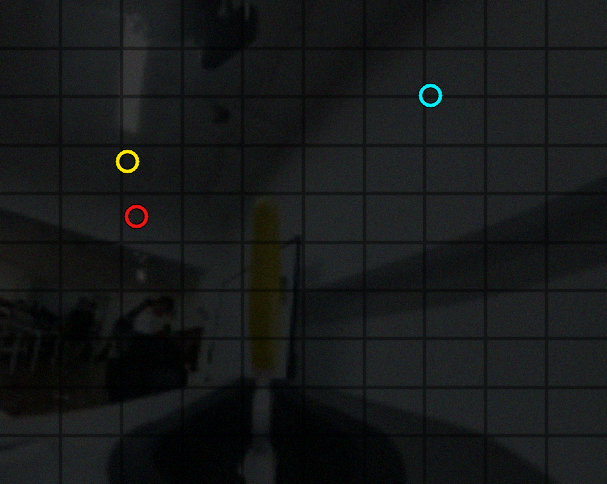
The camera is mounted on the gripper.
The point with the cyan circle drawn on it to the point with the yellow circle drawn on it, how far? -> 3.6 m
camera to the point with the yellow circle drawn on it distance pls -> 2.7 m
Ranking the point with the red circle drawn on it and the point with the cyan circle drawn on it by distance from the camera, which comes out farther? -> The point with the red circle drawn on it
